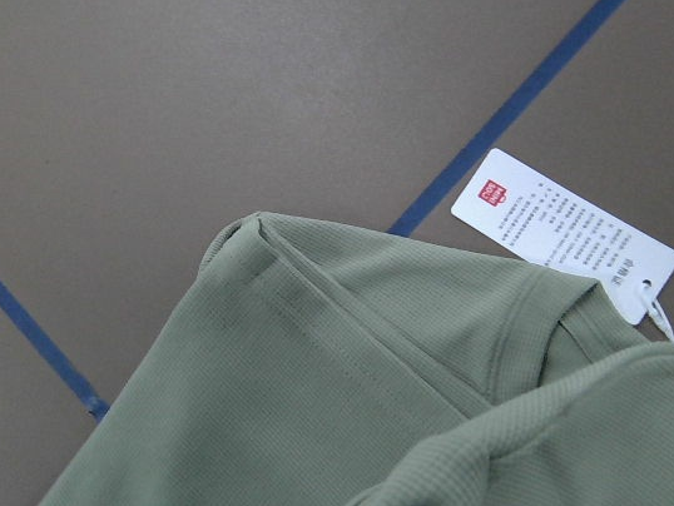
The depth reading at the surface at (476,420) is 21 cm.
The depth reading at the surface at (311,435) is 28 cm.
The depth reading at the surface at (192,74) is 33 cm.
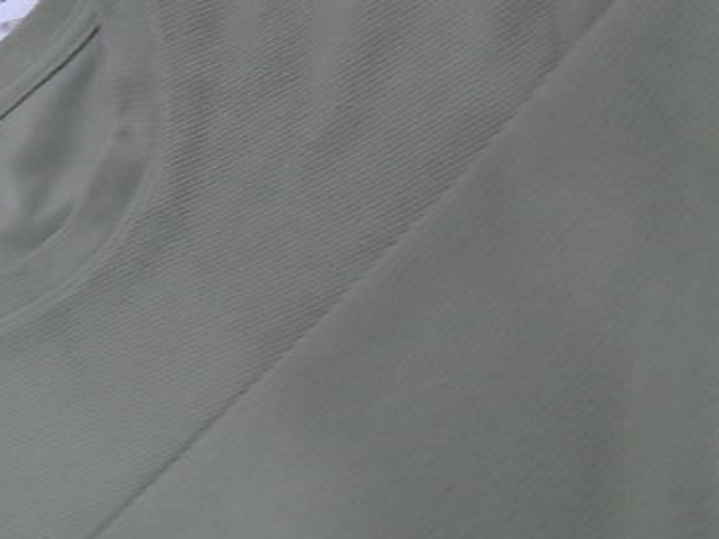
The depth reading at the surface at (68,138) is 32 cm.
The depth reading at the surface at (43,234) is 32 cm.
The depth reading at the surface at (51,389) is 31 cm.
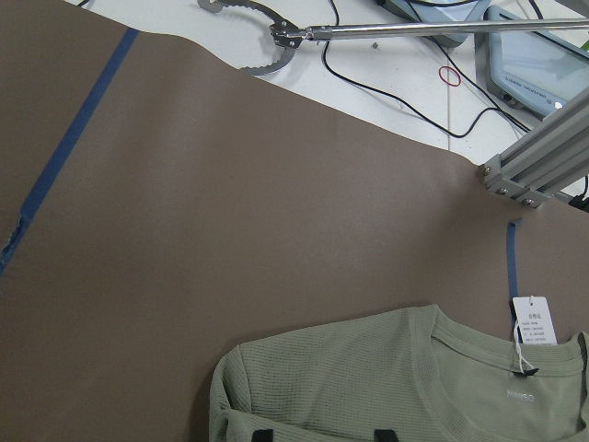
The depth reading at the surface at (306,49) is 60 cm.
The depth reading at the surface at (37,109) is 32 cm.
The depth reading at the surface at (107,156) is 32 cm.
